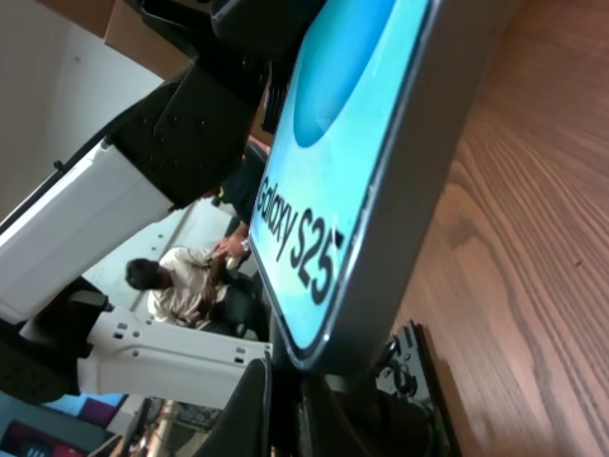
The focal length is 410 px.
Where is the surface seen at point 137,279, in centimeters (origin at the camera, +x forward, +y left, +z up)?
(241.4, 99.9, -30.8)

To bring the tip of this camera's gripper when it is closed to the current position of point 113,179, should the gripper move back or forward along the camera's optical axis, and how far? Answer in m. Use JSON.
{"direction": "forward", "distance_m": 0.135}

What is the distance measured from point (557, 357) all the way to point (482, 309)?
0.338 feet

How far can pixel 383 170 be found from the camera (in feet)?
0.132

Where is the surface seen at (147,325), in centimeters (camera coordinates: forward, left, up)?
(35.6, 13.8, -8.6)

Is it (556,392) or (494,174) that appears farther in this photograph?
(494,174)

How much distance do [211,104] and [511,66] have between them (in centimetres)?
59.3

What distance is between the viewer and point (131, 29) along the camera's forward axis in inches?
25.03

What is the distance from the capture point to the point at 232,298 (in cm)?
219.8

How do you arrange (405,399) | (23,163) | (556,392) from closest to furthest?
(556,392) < (405,399) < (23,163)

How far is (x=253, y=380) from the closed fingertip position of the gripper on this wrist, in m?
0.017

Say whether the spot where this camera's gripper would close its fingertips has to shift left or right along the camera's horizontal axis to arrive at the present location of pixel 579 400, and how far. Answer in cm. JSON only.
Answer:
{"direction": "right", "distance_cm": 22.2}

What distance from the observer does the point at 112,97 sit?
2.464 metres

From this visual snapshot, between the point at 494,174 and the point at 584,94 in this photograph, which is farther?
the point at 494,174

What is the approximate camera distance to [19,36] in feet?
7.373

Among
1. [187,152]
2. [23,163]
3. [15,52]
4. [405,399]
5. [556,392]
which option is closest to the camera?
[187,152]

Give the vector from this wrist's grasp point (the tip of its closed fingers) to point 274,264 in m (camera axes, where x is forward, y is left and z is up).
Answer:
(-0.024, 0.000, 0.028)

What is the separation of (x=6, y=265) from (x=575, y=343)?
1.462ft

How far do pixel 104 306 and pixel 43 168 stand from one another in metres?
2.743

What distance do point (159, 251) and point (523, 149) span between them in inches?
111.02

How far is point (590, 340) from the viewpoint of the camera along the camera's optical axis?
0.348 m

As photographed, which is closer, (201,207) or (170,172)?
(170,172)

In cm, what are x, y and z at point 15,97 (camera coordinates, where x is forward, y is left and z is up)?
(238.8, 174.8, 79.6)

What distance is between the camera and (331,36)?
72 millimetres

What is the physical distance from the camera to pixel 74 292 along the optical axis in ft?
1.127

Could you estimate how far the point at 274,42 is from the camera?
0.098 meters

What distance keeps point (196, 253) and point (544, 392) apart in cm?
241.8
